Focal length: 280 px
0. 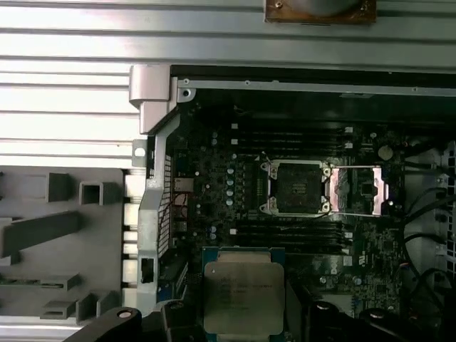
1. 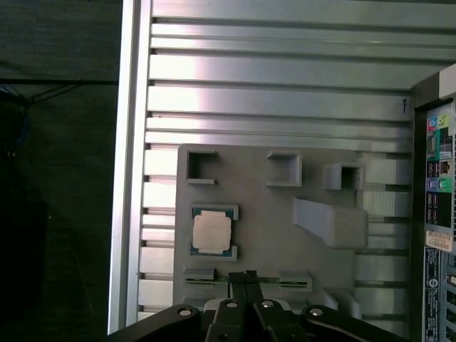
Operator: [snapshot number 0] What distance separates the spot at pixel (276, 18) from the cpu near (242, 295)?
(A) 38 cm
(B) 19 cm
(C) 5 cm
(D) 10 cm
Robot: (A)
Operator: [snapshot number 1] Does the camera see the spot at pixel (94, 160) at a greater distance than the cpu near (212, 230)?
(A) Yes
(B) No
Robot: (A)
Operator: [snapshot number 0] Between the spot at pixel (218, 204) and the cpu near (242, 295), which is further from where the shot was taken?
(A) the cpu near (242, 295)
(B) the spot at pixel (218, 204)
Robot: (B)
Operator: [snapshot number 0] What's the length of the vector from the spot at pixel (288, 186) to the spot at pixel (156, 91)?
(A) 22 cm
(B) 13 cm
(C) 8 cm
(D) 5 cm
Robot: (A)
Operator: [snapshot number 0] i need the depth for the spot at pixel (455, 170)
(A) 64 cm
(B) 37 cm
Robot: (B)
